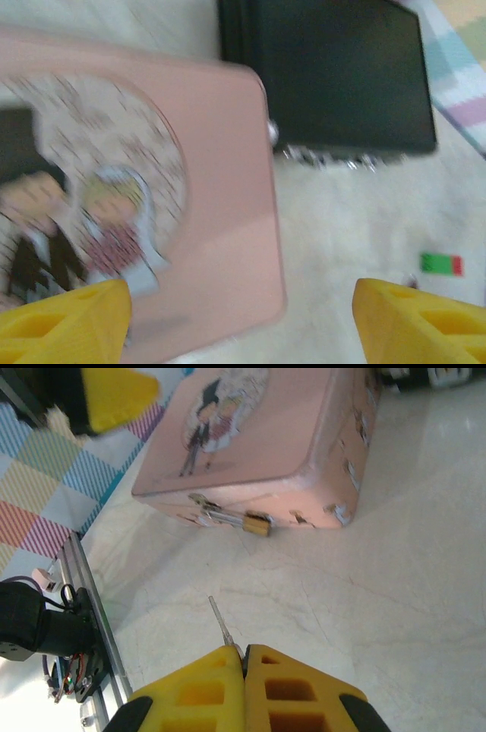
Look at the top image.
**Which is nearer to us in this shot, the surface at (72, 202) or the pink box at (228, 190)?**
the surface at (72, 202)

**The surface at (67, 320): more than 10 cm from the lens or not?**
no

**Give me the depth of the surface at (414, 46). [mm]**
392 mm

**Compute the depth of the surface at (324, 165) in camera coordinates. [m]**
0.361 m

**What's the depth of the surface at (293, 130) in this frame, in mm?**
253 mm

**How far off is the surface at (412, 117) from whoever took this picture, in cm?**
36.7 cm

